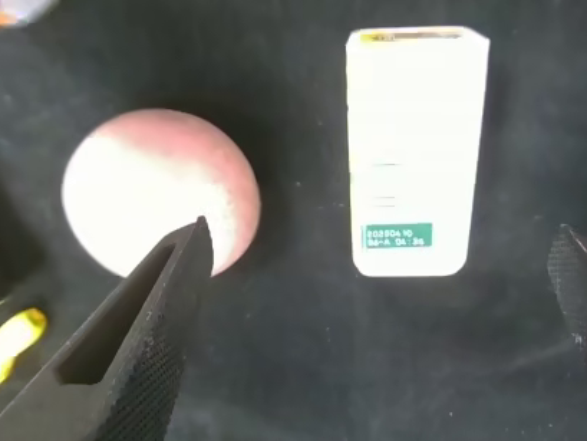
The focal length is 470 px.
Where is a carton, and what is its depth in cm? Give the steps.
Position in the image: (415, 130)
Edges: (349, 151), (478, 151)
Size in the image = 478 - 349 = 129 px
Real size ≈ 4.0 cm
Distance from the camera = focal length · real size / size in the image = 470 · 4.0 / 129 = 14.6 cm
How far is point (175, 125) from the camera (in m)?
0.16
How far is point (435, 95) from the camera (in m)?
0.14
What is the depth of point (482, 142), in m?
0.18
